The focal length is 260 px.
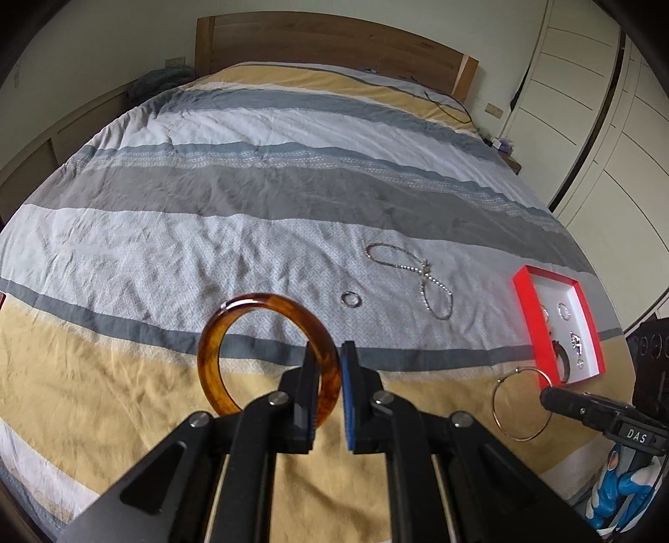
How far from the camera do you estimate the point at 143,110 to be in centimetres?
58.8

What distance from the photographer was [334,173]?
435 millimetres

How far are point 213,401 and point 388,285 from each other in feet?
0.780

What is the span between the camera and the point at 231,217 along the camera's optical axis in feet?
1.077

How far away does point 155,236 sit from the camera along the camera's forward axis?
28.6 centimetres

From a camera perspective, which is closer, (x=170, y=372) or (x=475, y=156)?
(x=170, y=372)

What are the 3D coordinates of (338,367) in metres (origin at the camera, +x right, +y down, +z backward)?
(0.003, 0.037, -0.106)

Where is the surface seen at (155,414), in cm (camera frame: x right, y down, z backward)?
(-15.6, 11.9, -16.7)

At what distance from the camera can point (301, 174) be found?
0.421 m

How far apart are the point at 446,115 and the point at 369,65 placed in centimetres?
60.4

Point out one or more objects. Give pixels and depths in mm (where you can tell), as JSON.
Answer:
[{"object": "silver chain necklace", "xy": [424, 271]}, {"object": "amber bangle", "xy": [218, 330]}, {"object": "red jewelry tray", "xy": [527, 318], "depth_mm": 310}, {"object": "wooden headboard", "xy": [335, 42]}, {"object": "small silver ring", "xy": [350, 299]}]

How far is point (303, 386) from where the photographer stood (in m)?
0.085

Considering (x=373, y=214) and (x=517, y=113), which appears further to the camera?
(x=517, y=113)

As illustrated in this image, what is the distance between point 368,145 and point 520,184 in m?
0.652

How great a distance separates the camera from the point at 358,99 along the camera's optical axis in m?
0.944

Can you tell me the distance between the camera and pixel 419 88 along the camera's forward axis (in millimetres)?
1114

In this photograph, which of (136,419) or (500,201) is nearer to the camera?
(136,419)

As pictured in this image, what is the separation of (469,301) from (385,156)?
39.8 centimetres
